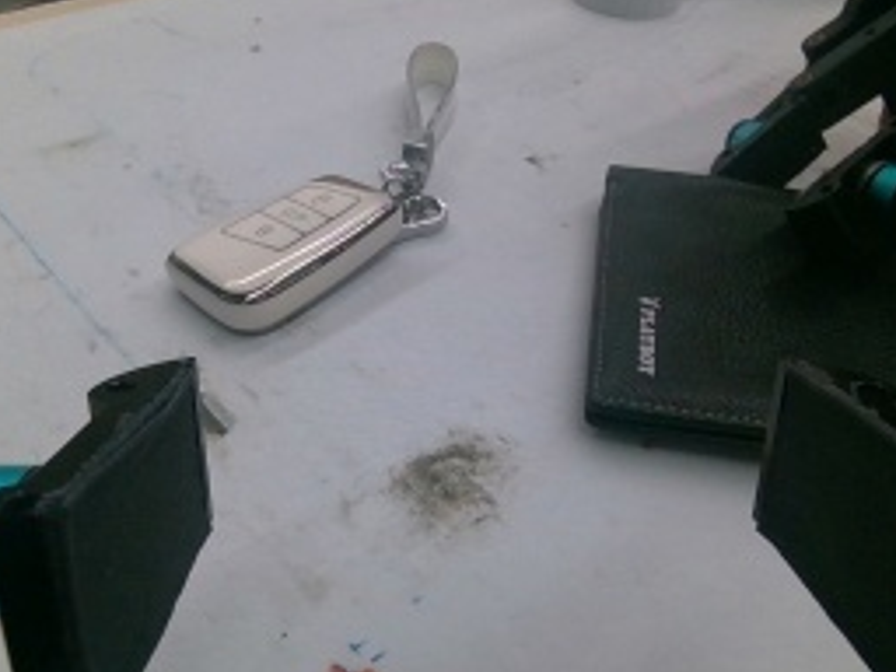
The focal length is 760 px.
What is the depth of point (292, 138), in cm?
30.0
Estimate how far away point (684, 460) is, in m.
0.193
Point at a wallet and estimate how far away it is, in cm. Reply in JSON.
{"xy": [722, 299], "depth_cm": 21.6}
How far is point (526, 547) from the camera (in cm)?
17.5
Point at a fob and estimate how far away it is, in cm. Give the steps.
Position in the image: (253, 271)
Edge pixels: (193, 303), (400, 200)
Apparent span = √((400 - 193)² + (303 - 200)²) = 231 px
Physical span ≈ 7.1 cm
Distance = focal length × physical span / apparent span = 760 × 7.1 / 231 = 23.4 cm
